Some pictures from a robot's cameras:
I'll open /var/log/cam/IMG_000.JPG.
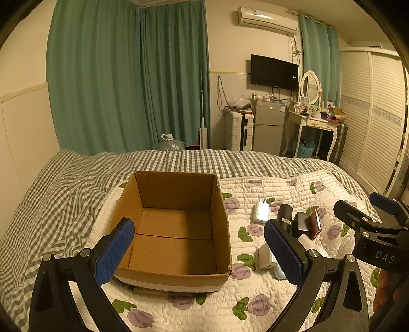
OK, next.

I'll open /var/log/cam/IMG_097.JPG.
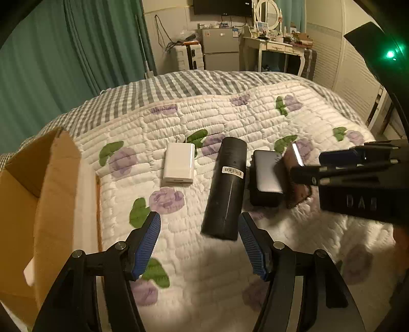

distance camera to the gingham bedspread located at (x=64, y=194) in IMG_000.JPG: 1.2 feet
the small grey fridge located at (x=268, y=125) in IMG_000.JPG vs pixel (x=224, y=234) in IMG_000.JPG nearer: pixel (x=224, y=234) in IMG_000.JPG
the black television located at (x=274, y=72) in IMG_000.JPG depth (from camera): 5.2 feet
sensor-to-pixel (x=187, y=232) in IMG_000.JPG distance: 1.1 feet
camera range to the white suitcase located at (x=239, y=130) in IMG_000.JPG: 5.6 feet
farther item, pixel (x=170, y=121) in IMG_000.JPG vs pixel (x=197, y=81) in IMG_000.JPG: pixel (x=170, y=121) in IMG_000.JPG
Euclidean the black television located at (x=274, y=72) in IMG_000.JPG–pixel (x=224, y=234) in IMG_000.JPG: 7.2 feet
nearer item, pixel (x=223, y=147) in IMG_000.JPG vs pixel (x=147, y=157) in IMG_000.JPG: pixel (x=147, y=157) in IMG_000.JPG
